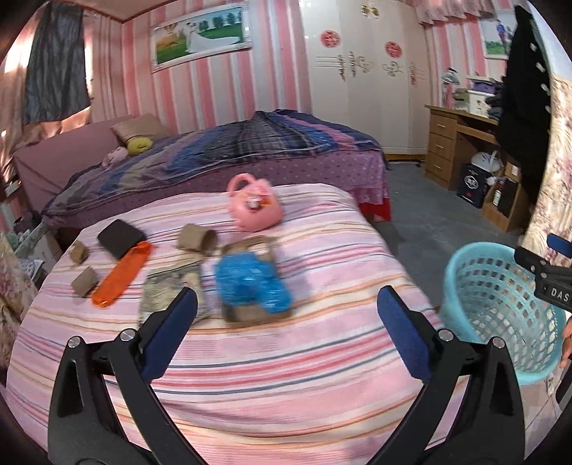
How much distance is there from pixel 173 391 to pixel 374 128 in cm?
260.5

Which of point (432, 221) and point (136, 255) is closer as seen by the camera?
point (136, 255)

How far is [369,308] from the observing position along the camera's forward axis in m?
0.214

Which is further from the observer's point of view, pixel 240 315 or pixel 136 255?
pixel 136 255

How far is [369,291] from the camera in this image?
0.764ft

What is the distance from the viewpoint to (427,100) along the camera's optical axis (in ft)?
6.423

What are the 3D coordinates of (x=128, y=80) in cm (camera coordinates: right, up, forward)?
(-214.2, 200.0, 191.5)

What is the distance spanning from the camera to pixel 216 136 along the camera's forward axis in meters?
1.345

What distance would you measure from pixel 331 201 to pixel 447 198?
5.408 feet

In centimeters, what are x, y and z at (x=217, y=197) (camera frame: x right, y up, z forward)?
(-14.9, 6.5, 46.3)

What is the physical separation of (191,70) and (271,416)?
3.114 metres

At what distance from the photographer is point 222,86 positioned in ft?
7.436

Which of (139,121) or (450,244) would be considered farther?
(139,121)

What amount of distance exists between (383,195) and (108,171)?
165.4 cm

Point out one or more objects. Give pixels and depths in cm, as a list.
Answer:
- striped bed (322, 375): 16.0 cm
- blue bag (250, 286): 22.3 cm

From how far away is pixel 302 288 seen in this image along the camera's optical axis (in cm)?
25.0

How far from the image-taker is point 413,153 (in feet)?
7.594

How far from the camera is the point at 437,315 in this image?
0.624 feet
